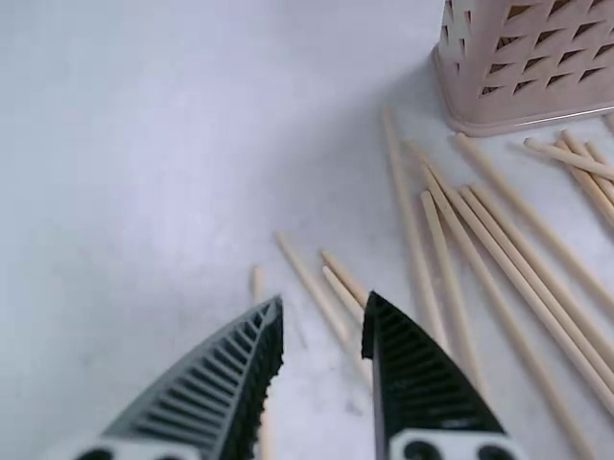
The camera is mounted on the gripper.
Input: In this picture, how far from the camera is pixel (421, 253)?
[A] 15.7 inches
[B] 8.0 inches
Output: B
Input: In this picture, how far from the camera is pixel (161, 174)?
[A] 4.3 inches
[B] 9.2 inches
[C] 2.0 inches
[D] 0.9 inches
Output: B
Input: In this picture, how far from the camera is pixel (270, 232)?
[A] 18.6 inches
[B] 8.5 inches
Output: B
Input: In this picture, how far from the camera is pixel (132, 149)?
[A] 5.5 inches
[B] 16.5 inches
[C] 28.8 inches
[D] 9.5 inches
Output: D
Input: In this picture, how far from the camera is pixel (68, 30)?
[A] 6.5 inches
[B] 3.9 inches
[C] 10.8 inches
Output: C
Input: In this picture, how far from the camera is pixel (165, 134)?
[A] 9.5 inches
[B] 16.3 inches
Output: A
